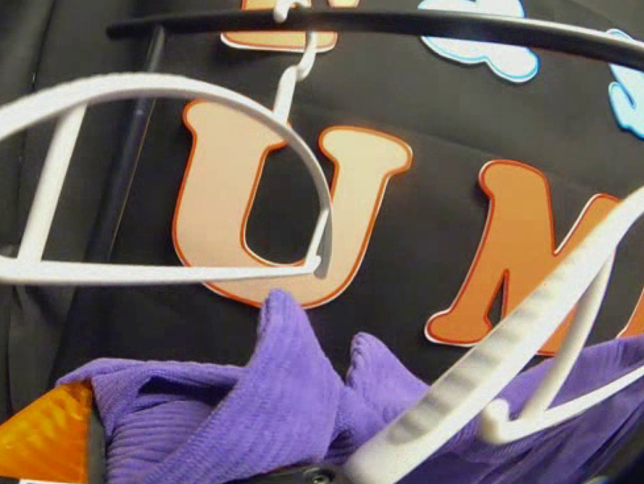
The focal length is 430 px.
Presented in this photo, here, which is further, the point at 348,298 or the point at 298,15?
the point at 348,298

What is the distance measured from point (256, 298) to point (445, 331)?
27.9cm

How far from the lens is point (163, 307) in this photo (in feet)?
1.908

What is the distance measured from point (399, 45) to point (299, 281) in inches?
15.45

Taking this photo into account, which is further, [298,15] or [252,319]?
[252,319]

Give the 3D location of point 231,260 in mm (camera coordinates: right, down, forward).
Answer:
(-121, 28, 561)

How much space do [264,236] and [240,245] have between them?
0.035 meters

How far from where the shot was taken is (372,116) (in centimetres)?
54.4

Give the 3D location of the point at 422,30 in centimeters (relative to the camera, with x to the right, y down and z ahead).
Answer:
(6.5, -11.6, 19.7)

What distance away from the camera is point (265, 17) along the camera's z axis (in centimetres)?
21.0

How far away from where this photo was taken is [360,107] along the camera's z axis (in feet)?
1.781

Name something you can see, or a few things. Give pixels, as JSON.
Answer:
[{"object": "white hanger", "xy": [531, 339]}]

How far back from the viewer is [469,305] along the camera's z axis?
0.576 metres

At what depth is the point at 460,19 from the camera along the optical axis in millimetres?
188

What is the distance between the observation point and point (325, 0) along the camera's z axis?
550 mm

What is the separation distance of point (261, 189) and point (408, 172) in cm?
20.1

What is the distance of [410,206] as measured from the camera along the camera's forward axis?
21.86 inches
